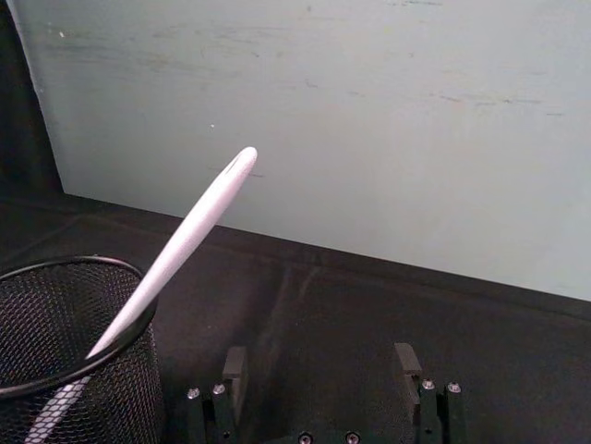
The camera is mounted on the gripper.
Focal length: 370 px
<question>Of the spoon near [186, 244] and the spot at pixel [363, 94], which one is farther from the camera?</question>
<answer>the spot at pixel [363, 94]</answer>
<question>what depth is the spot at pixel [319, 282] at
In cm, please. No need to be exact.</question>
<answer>around 36 cm</answer>
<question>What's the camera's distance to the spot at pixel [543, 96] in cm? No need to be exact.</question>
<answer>around 56 cm</answer>
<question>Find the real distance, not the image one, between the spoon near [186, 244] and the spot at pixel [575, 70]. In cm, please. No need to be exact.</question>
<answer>around 64 cm</answer>
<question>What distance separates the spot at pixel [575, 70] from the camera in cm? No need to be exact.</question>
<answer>around 53 cm</answer>
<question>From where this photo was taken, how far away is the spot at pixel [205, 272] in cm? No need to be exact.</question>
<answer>around 36 cm</answer>
